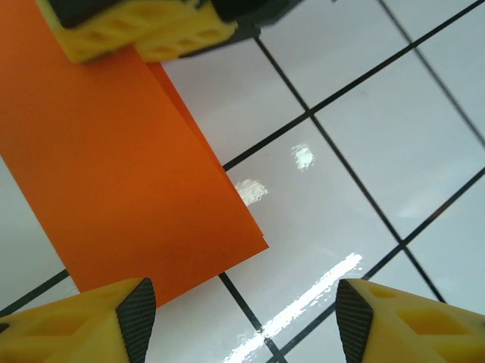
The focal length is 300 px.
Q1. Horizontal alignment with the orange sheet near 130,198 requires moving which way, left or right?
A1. left

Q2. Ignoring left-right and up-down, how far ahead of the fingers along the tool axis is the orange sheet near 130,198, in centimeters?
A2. approximately 4.7 cm

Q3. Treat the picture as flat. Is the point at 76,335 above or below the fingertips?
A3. below

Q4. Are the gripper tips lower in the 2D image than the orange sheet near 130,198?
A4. yes

